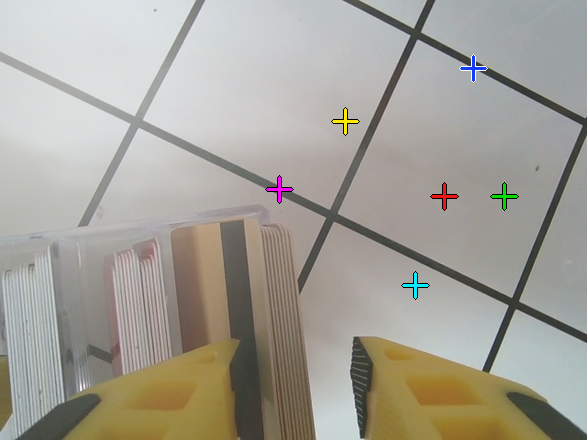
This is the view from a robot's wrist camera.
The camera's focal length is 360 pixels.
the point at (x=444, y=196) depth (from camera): 175 millimetres
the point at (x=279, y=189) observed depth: 169 millimetres
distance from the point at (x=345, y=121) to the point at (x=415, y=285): 85 millimetres
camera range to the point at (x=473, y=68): 179 millimetres
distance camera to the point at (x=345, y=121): 173 millimetres
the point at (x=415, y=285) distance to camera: 172 millimetres
